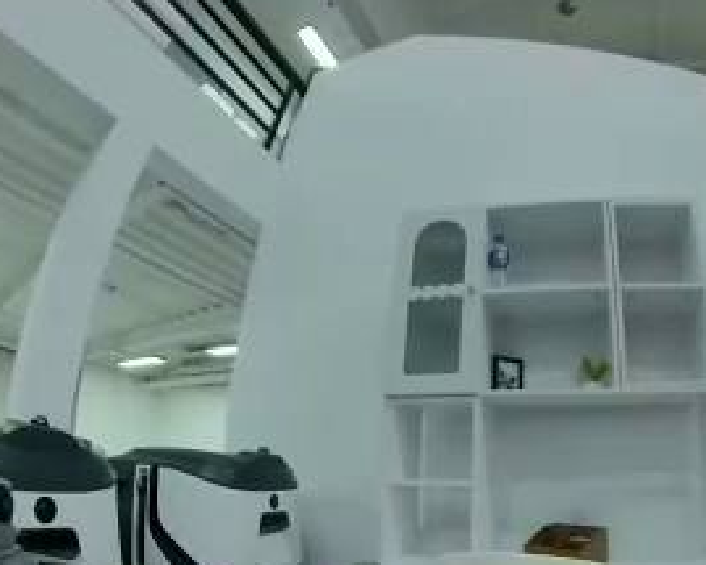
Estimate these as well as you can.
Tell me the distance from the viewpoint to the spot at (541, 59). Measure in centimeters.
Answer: 196.1 cm
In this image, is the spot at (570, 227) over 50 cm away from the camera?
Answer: Yes
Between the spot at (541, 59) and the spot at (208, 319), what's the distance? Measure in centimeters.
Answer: 353.7 cm
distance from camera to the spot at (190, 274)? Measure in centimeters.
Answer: 348.4 cm
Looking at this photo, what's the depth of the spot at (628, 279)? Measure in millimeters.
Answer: 1158 mm
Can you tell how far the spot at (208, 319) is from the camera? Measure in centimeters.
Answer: 413.0 cm
